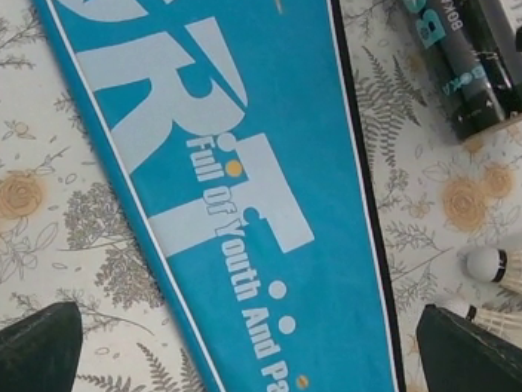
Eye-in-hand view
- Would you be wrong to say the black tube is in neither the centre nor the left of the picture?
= no
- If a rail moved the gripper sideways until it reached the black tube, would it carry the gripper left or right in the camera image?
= right
